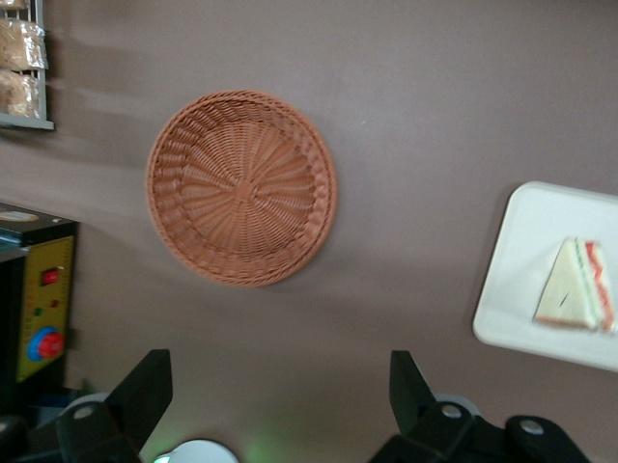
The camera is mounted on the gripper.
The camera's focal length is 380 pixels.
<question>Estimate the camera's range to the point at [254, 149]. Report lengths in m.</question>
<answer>Around 0.584m.</answer>
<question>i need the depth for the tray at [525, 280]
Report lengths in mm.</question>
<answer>Its depth is about 595mm.</answer>
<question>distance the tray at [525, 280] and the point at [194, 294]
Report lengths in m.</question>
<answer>I'd say 0.552m.</answer>
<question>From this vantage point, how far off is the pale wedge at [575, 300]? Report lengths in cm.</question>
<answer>Estimated at 58.0cm.</answer>
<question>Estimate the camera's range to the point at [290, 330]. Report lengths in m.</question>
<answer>Maybe 0.652m.</answer>
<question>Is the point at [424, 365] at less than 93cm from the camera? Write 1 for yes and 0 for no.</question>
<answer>1</answer>
